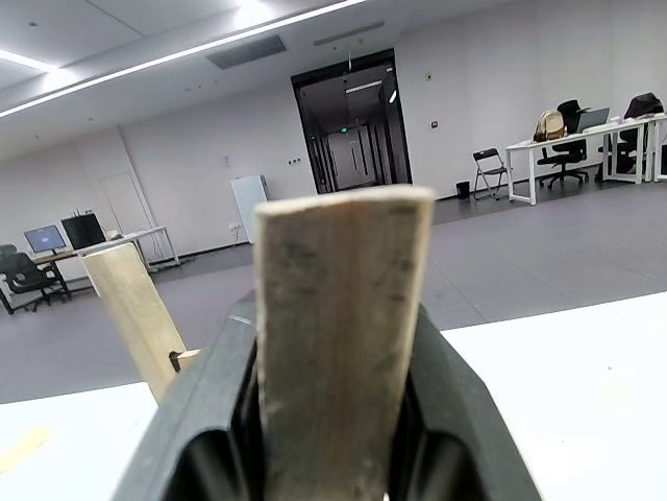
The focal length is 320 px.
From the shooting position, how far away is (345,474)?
0.213 ft

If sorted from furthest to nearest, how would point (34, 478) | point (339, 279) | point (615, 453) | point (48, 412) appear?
point (48, 412), point (34, 478), point (615, 453), point (339, 279)

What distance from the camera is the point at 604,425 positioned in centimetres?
24.5

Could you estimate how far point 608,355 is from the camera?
316 mm

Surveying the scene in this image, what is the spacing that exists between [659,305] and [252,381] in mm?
509

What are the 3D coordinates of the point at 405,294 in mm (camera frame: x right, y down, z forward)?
(14, 5, 57)

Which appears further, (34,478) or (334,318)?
(34,478)

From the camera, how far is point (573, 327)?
37.3 cm

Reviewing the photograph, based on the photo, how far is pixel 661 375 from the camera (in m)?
0.28

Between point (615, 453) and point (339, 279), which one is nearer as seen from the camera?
point (339, 279)

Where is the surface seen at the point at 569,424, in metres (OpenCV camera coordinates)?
(0.192, 0.125, 0.255)

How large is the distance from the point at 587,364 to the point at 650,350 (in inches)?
2.57

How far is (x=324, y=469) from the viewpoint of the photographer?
6.5cm

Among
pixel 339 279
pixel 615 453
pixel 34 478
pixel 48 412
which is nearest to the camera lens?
pixel 339 279

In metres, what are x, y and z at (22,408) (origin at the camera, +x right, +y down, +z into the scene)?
(-0.480, 0.217, 0.483)

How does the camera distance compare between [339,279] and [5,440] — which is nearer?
[339,279]

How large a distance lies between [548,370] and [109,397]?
0.56 m

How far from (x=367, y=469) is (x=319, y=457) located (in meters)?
0.01

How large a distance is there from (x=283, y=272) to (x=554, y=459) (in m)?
0.28

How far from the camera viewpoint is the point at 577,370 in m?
0.31

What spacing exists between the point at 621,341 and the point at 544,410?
0.459ft

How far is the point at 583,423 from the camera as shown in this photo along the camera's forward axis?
25.3 cm

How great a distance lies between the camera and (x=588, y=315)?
15.19 inches
